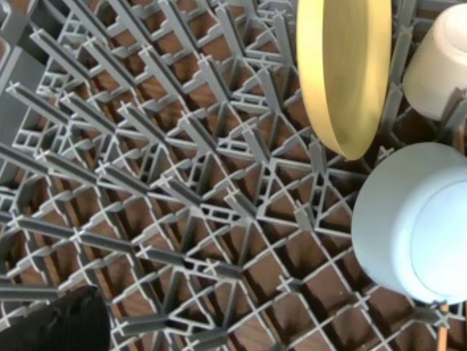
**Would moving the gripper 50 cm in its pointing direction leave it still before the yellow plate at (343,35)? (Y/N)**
N

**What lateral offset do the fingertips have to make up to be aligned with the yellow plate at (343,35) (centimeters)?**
Right 3.9 cm

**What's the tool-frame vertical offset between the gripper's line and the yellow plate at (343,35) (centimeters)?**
Up 0.4 cm

